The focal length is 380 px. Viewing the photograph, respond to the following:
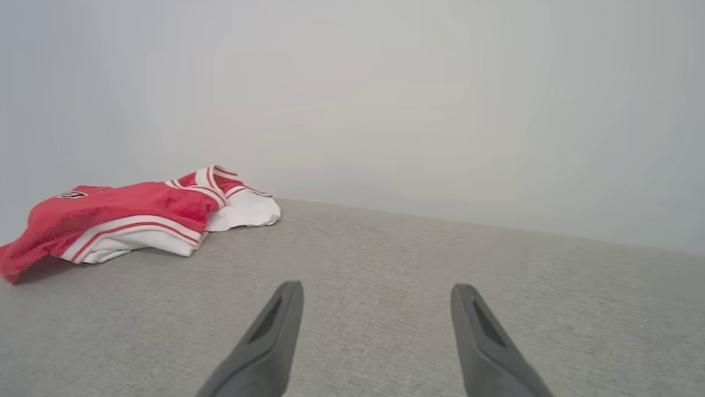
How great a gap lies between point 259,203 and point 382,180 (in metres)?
0.268

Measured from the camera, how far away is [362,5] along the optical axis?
0.593 meters

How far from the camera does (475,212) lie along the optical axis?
0.633 metres

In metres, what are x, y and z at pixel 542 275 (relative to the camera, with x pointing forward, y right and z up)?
(0.295, 0.153, -0.062)

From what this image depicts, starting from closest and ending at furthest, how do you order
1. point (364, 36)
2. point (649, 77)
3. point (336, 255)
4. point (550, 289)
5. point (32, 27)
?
point (550, 289), point (336, 255), point (649, 77), point (364, 36), point (32, 27)

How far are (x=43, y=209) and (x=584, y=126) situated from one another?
64.9 cm

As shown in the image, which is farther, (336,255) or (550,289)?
(336,255)

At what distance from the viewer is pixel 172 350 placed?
0.889ft

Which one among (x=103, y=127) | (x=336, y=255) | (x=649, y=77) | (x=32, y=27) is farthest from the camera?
(x=103, y=127)

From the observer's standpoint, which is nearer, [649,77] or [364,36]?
[649,77]

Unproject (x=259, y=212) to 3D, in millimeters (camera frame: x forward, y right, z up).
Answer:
(465, -112, -18)

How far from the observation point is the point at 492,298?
0.276 meters

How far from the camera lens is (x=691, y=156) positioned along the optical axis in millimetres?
464

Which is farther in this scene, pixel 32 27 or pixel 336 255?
pixel 32 27

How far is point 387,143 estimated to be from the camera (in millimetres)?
660

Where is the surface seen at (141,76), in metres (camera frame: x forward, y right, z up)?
(0.857, -0.456, 0.262)

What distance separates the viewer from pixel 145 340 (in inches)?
11.21

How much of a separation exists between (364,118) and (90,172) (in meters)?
0.788

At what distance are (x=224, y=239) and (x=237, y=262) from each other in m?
0.063

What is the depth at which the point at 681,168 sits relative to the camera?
0.474 metres

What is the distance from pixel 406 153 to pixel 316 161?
0.184 meters

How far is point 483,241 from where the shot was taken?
0.359 metres

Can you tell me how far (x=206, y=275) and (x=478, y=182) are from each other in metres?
0.437
